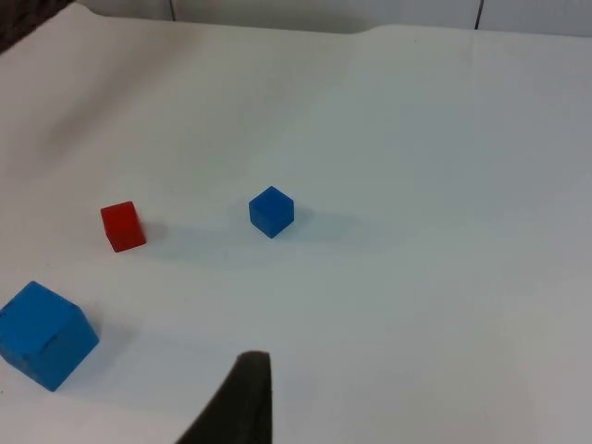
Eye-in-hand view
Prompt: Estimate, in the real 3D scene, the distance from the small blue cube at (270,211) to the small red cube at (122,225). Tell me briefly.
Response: My estimate is 126 mm.

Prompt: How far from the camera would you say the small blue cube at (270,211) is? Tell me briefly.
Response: I'd say 487 mm.

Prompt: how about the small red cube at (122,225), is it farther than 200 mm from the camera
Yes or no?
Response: yes

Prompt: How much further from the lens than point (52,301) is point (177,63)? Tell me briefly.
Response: 272 mm farther.

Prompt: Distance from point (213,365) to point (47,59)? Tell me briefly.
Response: It comes to 475 mm.

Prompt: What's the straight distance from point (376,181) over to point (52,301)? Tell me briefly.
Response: Close to 305 mm.

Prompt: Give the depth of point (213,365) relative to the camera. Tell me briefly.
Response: 425 mm, roughly.

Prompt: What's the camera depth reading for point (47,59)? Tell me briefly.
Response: I'd say 691 mm.

